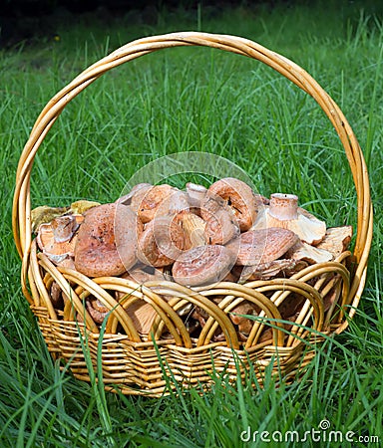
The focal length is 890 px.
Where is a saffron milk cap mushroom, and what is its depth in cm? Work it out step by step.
Location: (291, 218)
Opposite edges: (264, 207), (324, 233)
Size in the image = sqrt((324 - 264)^2 + (233 - 207)^2) = 65 px
Real size ≈ 7.6 cm
Distance = focal length * real size / size in the image = 890 * 7.6 / 65 = 104.1 cm
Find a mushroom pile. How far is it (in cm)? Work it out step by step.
Location: (188, 243)
Opposite edges: (38, 243), (349, 240)
Size in the image = sqrt((349 - 38)^2 + (243 - 240)^2) = 311 px
Real size ≈ 34.8 cm
Distance = focal length * real size / size in the image = 890 * 34.8 / 311 = 99.6 cm
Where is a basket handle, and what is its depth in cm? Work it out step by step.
Location: (218, 44)
Opposite edges: (36, 121), (356, 139)
Size in the image = sqrt((356 - 36)^2 + (139 - 121)^2) = 321 px
Real size ≈ 35.2 cm
Distance = focal length * real size / size in the image = 890 * 35.2 / 321 = 97.6 cm
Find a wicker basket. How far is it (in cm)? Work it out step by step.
Location: (181, 348)
Opposite edges: (37, 316), (369, 217)
Size in the image = sqrt((369 - 37)^2 + (316 - 217)^2) = 346 px
Real size ≈ 37.0 cm
Distance = focal length * real size / size in the image = 890 * 37.0 / 346 = 95.2 cm
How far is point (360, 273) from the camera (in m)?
1.005
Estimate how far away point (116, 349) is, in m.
0.946
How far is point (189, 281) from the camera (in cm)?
92.5
